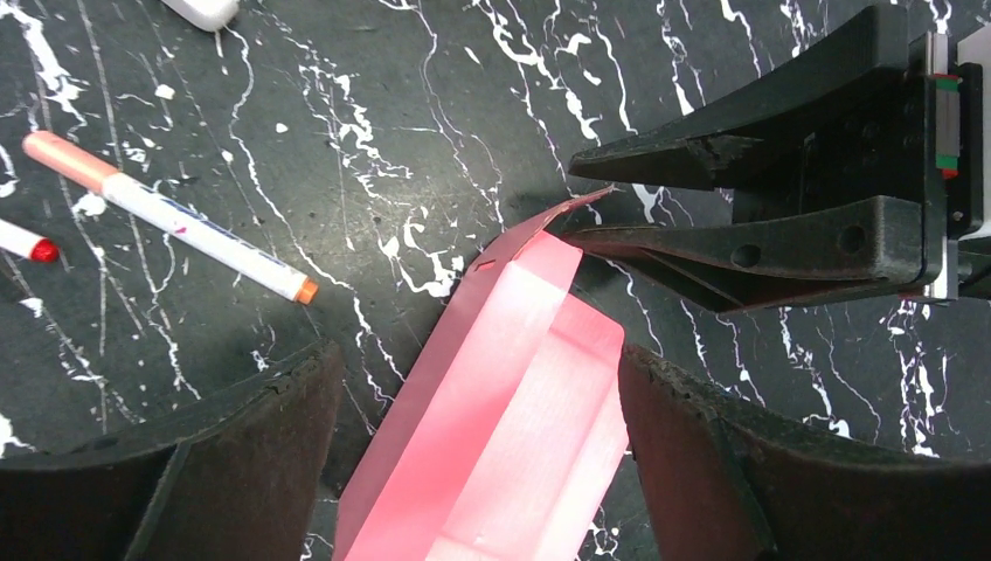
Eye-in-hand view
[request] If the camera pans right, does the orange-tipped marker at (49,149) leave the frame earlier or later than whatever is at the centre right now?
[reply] earlier
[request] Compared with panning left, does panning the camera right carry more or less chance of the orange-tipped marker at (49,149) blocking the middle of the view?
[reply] less
